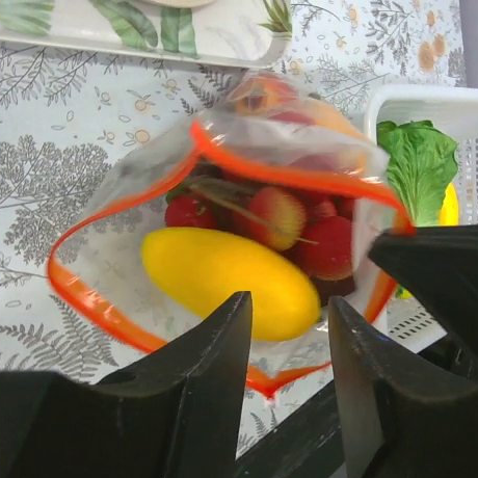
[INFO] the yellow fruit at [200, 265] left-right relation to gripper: Left.
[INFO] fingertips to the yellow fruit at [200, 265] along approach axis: 61 millimetres.
